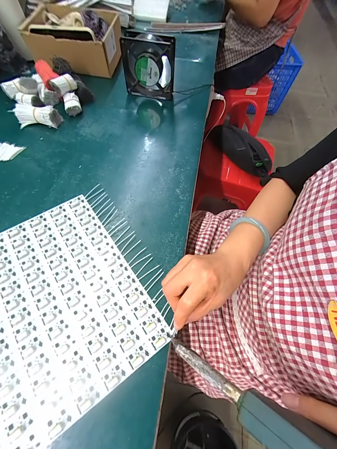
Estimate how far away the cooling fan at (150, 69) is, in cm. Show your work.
Endpoints: (147, 34), (147, 98)
Real span ≈ 15.8 cm
Span in pixels = 98 - 34 = 64 px
Focal length ≈ 200 px
Depth = focal length × real span / span in pixels = 200 × 15.8 / 64 = 49.4 cm
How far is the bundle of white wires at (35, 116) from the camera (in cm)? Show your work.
Endpoints: (14, 115), (63, 119)
Real span ≈ 11.1 cm
Span in pixels = √((63 - 14)² + (119 - 115)²) = 49 px
Depth = focal length × real span / span in pixels = 200 × 11.1 / 49 = 45.3 cm
